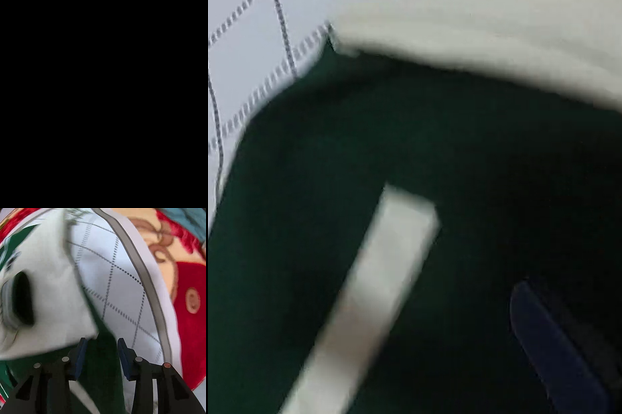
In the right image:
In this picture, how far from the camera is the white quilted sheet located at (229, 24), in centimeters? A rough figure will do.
roughly 21 cm
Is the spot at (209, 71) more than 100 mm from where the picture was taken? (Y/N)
Y
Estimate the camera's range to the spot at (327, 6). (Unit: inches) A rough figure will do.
roughly 8 in
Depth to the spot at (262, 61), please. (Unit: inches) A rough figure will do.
roughly 8 in
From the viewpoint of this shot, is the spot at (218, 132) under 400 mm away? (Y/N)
Y
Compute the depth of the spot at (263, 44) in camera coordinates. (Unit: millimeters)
roughly 202 mm
